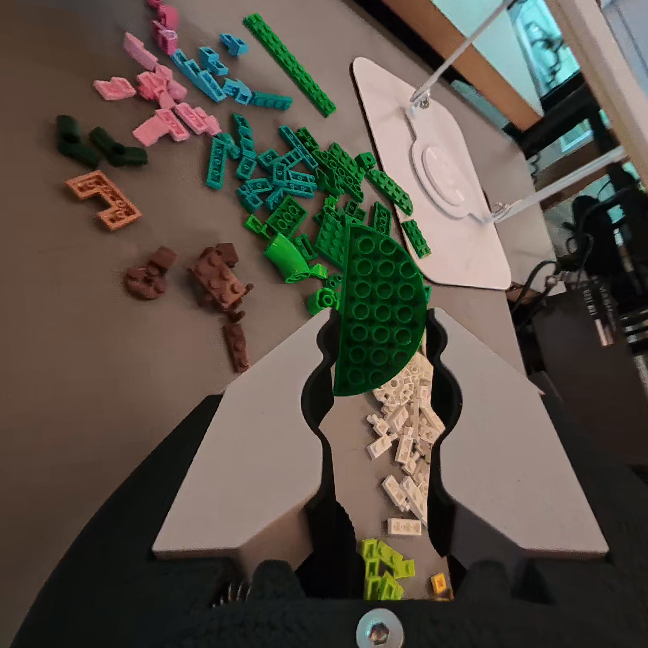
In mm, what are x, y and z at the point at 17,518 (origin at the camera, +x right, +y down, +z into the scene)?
(-96, 63, 145)

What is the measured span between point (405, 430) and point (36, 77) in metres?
0.248

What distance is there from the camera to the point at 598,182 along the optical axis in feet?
10.070

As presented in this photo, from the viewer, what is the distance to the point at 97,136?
207mm

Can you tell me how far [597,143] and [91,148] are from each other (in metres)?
1.980

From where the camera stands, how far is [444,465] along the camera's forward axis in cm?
7.3

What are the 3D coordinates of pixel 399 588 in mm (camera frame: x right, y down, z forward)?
(41, 139, 204)

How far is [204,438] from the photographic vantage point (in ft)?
0.283

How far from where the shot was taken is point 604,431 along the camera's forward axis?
0.401 metres

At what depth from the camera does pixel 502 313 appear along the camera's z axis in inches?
15.33

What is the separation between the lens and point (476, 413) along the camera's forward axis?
3.29 inches

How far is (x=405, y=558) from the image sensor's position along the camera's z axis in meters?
0.220

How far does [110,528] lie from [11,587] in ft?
0.337

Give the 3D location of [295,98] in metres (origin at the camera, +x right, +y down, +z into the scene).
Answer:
(-0.016, -0.162, 0.316)

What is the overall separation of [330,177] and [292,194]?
0.036m

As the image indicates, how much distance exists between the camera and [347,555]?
200 mm
